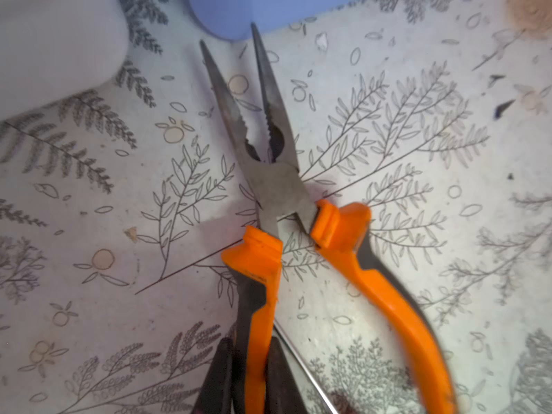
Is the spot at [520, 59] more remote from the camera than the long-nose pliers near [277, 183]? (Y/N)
Y.

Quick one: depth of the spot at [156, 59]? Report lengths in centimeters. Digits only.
9.4

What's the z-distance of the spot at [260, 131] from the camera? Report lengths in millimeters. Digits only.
101

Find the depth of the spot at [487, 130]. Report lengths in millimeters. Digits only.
121

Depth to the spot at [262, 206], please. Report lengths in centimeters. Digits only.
8.5

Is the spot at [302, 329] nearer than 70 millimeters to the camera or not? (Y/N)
N.

